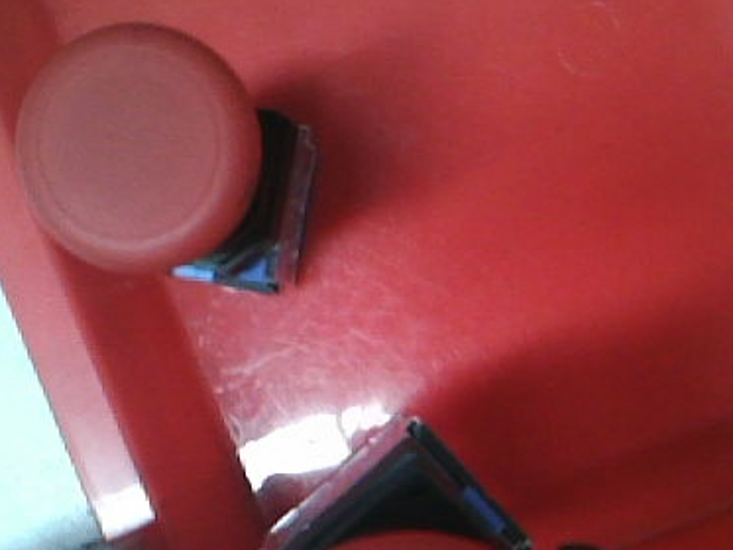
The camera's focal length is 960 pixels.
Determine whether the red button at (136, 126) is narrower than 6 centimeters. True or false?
true
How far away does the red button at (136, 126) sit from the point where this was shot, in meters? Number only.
0.147
